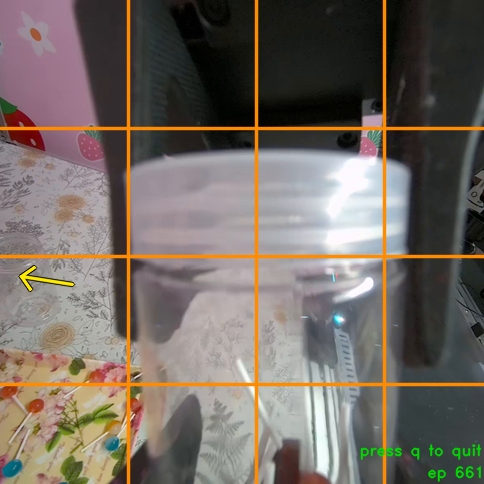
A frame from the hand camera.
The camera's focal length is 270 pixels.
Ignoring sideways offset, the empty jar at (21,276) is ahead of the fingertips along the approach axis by twenty-two centimetres.
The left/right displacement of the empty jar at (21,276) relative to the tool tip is thirty-two centimetres to the left.
